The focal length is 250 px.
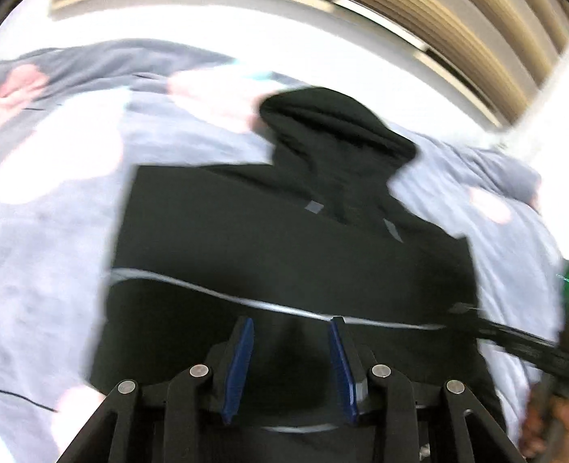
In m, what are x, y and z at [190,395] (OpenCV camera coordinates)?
(-0.030, 0.050, 0.061)

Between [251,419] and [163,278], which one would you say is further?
[163,278]

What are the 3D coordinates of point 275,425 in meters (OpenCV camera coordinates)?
(-0.010, 0.157, 0.158)

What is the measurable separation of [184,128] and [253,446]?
41.8cm

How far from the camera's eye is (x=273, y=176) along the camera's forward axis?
0.329 meters

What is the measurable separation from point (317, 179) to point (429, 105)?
52.5 centimetres

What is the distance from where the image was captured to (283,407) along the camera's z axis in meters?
0.169

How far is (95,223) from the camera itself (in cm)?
21.3

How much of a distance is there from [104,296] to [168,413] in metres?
0.176

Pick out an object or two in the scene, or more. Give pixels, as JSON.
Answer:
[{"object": "grey bedspread", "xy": [47, 264]}]

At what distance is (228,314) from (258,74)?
0.526m

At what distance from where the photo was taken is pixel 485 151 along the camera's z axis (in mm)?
570

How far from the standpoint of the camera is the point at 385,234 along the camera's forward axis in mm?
348

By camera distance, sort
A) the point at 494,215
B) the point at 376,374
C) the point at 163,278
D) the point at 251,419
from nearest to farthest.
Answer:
the point at 376,374, the point at 251,419, the point at 163,278, the point at 494,215

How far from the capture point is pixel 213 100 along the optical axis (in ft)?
1.328

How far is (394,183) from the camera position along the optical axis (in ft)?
1.486

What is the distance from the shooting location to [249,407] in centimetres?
16.1

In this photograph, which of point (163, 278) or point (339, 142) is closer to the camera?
point (163, 278)
